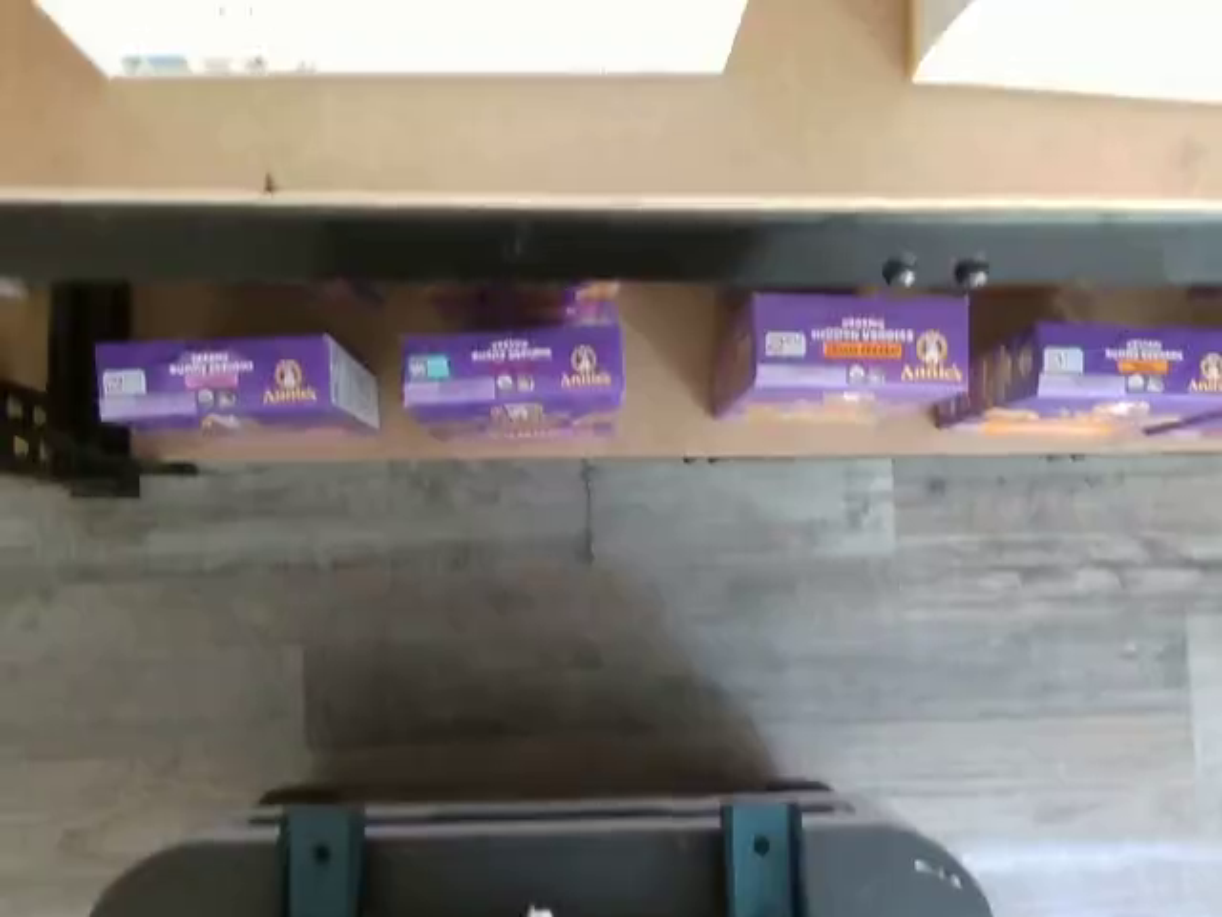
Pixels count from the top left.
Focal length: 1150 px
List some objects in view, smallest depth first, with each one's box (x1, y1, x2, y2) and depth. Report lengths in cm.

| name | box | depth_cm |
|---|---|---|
| white box | [913, 0, 1222, 103] | 24.9 |
| purple snack box | [95, 334, 378, 432] | 70.9 |
| purple snack box | [403, 321, 624, 439] | 71.7 |
| purple snack box | [714, 294, 970, 422] | 72.6 |
| purple snack box | [936, 323, 1222, 436] | 74.6 |
| purple snack box | [447, 281, 621, 331] | 85.0 |

